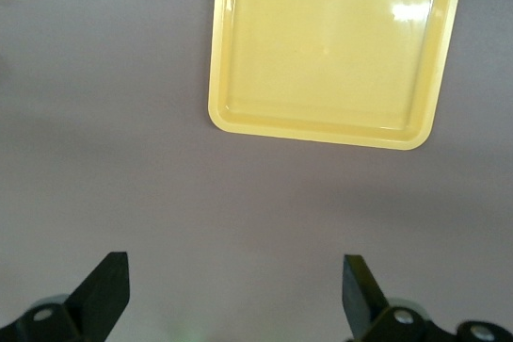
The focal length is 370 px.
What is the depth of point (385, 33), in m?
0.535
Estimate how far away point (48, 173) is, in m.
0.609
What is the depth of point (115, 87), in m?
0.570
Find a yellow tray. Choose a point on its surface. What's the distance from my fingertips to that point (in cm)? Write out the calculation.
Where the fingertips would meet: at (239, 261), depth ≈ 16.4 cm
Yellow tray: at (330, 40), depth ≈ 54.1 cm
Forward = object depth - fingertip depth = 54.1 - 16.4 = 37.7 cm
Right of the fingertips ≈ 11.1 cm
Down from the fingertips ≈ -19.1 cm
Total distance = sqrt(forward^2 + right^2 + down^2) = sqrt(37.7^2 + 11.1^2 + (-19.1)^2) = 43.7 cm
